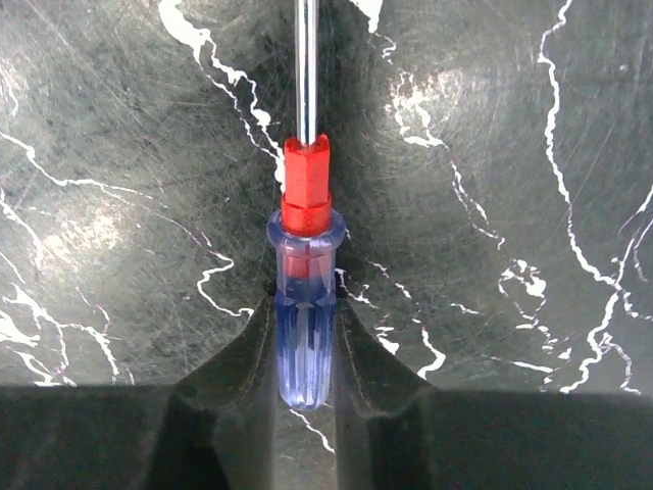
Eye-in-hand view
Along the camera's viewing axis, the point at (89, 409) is 0.03 meters out.
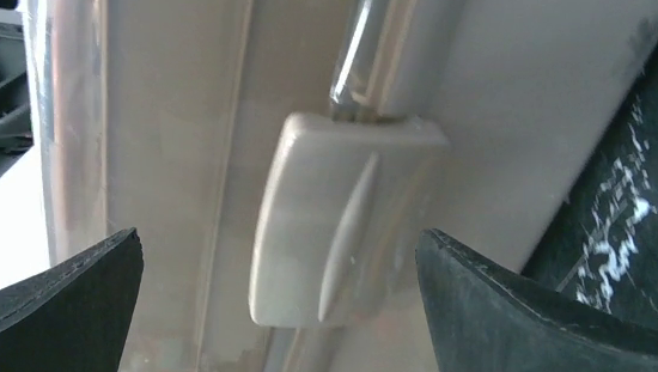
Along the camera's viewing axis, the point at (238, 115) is 0.17 meters out.
